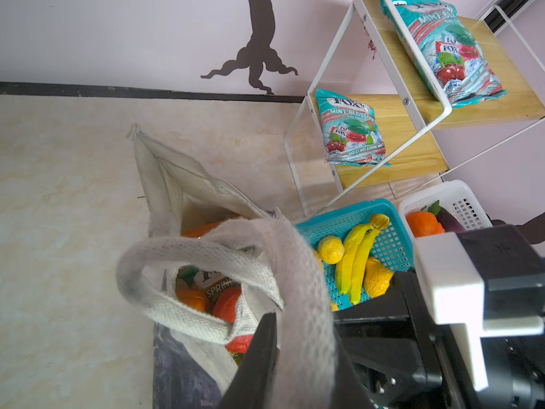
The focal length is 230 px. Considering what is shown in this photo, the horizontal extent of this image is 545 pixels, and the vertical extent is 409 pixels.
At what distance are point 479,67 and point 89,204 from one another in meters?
0.618

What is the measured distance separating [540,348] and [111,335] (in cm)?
50.3

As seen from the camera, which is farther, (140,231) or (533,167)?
(533,167)

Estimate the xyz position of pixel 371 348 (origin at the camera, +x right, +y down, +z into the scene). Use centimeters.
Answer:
(6.5, 8.8, 14.7)

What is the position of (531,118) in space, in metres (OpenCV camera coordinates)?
(0.390, -0.120, 0.301)

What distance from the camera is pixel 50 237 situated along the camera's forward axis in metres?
0.415

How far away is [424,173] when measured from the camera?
1.468ft

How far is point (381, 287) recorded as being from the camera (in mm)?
461

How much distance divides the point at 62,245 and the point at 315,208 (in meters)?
0.473

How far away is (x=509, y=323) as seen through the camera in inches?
3.81

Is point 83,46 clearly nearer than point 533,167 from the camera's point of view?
Yes

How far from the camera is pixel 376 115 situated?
46.9 centimetres

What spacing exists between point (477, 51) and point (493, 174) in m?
0.543

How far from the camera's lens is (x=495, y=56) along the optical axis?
0.327 metres

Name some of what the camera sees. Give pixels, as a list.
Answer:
- orange sweet packet [219, 285]

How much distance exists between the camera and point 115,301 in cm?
40.5

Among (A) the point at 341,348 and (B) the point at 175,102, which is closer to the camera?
(A) the point at 341,348

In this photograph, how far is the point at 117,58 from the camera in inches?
19.33
